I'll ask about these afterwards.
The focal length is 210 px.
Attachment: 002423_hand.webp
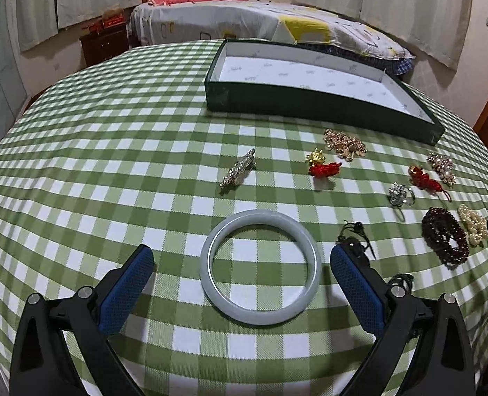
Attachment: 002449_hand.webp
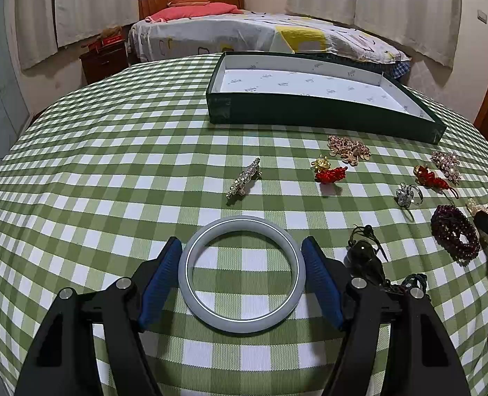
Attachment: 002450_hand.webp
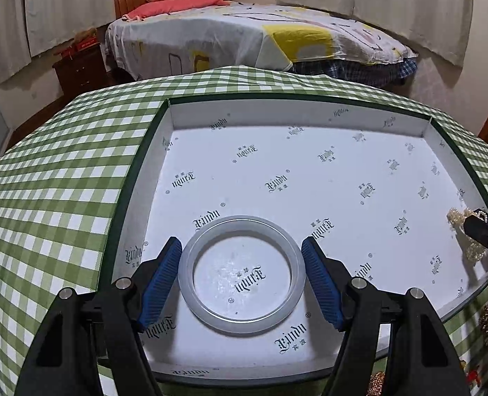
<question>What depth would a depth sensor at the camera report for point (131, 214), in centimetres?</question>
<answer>roughly 11.6 centimeters</answer>
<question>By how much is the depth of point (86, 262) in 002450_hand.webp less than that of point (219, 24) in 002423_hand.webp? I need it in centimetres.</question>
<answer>47.0 centimeters</answer>
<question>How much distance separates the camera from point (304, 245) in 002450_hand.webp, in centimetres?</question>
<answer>roughly 11.4 centimeters</answer>
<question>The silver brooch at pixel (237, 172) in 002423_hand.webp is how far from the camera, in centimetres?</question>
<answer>roughly 15.2 centimeters</answer>
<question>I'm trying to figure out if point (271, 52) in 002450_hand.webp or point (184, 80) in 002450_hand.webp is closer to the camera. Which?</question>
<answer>point (184, 80) in 002450_hand.webp</answer>
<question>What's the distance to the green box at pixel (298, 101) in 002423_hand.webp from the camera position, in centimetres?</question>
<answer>roughly 19.3 centimeters</answer>
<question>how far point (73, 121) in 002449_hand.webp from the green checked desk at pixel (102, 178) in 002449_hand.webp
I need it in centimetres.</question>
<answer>roughly 19.2 centimeters</answer>
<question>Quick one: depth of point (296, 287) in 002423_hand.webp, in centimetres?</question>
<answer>roughly 11.3 centimeters</answer>
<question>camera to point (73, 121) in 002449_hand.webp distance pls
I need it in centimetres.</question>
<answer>roughly 24.1 centimeters</answer>
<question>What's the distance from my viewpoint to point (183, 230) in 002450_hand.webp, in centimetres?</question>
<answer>roughly 13.6 centimeters</answer>
